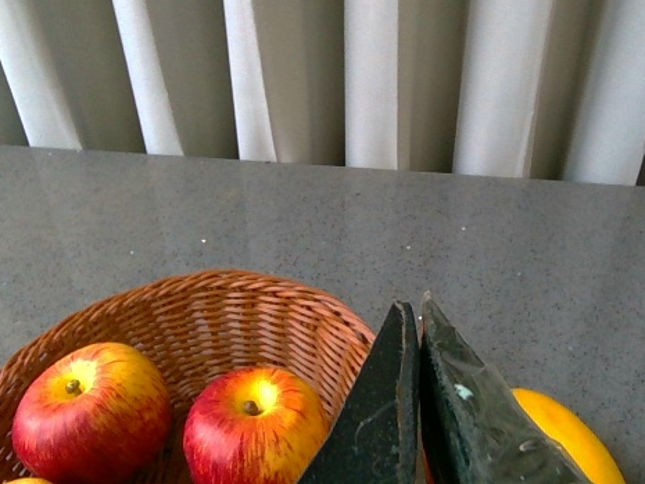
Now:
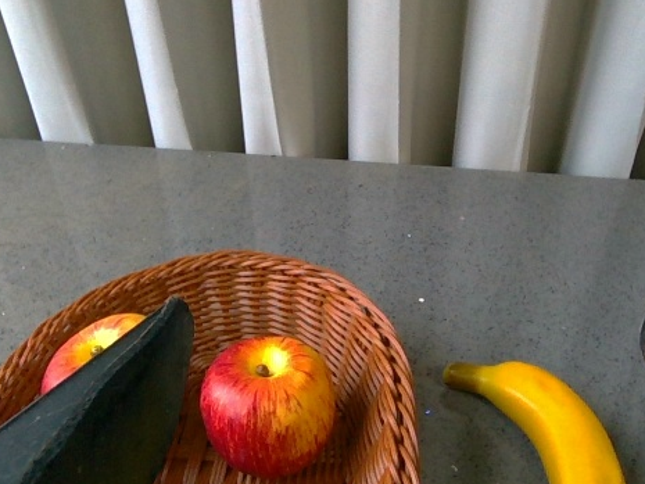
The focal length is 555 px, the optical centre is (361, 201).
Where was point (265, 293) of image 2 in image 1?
[256, 315]
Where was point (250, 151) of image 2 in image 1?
[244, 157]
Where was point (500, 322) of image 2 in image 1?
[503, 342]
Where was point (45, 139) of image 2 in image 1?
[31, 145]
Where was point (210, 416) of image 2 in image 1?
[193, 459]
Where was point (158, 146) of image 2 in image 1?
[149, 152]
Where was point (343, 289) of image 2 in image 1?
[338, 313]
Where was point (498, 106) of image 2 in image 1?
[500, 110]
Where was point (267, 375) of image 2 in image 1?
[255, 413]
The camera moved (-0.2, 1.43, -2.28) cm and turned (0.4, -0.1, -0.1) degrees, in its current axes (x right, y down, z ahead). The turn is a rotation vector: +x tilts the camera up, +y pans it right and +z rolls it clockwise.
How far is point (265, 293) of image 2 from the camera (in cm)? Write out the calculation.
Match in image 1: (256, 315)
Lens distortion: small
Corrected for the turn = (256, 315) rotated by (-0.4, 0.1, 0.1) degrees = (257, 319)
Disparity in y = 319 - 293 = 26 px
Pixels from centre = 319 - 201 = 118 px
Depth = (focal length * move down - pixels from centre * move ahead) / disparity = (555 * 1.43 - 118 * (-2.28)) / 26 = (793.65 - (-269.04)) / 26 = 1062.69 / 26 = 40.9 cm
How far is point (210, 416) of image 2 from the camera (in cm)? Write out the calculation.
Match in image 1: (193, 459)
Lens distortion: small
Corrected for the turn = (193, 459) rotated by (-0.4, 0.1, 0.1) degrees = (193, 463)
Disparity in y = 463 - 416 = 47 px
Pixels from centre = 463 - 201 = 262 px
Depth = (focal length * move down - pixels from centre * move ahead) / disparity = (555 * 1.43 - 262 * (-2.28)) / 47 = (793.65 - (-597.36)) / 47 = 1391.01 / 47 = 29.6 cm
